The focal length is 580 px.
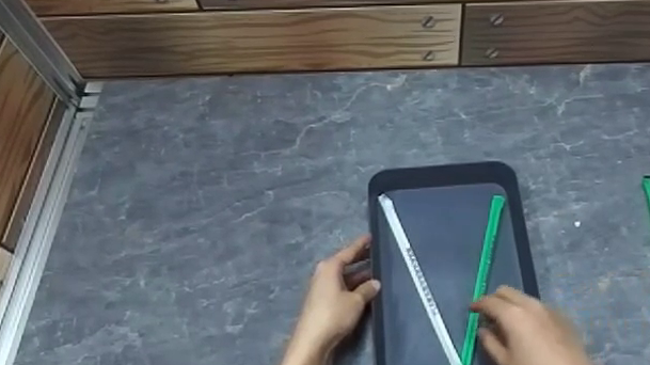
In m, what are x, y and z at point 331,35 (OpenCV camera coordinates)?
(0.011, -0.213, 0.848)

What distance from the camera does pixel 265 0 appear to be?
0.795 m

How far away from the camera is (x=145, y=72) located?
93.3cm

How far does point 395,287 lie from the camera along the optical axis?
679mm

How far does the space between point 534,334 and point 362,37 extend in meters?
0.500

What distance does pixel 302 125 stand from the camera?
0.824 meters

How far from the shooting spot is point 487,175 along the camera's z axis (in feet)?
2.295

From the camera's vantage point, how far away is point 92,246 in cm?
78.0

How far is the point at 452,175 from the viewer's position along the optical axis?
0.707 metres

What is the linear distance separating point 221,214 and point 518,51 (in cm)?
47.6

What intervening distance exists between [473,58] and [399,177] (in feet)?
0.825

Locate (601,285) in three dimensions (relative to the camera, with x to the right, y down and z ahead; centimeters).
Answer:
(32.3, 12.1, 64.4)

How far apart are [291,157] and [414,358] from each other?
1.040 ft

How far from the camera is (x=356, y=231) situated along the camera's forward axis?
2.402ft

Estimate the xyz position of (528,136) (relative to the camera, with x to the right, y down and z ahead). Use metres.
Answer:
(0.276, -0.063, 0.760)

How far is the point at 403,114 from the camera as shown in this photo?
0.810 meters
